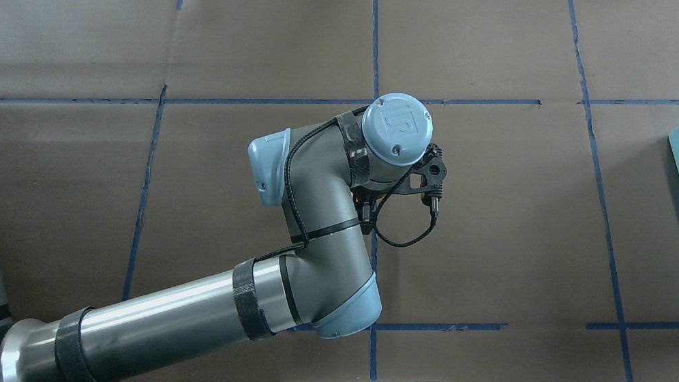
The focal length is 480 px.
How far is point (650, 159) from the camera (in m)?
0.860
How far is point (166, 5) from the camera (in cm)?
97.4
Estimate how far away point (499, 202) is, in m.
0.829
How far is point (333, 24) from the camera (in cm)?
95.9
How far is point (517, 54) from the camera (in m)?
0.937
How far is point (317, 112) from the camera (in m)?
0.891
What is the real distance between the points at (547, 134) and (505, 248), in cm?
23.2
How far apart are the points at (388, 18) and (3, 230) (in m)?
0.781
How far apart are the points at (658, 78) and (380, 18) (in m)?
0.558
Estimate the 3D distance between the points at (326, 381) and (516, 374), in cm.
29.0
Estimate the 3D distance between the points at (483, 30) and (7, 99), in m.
0.919
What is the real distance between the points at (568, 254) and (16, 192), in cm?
95.1
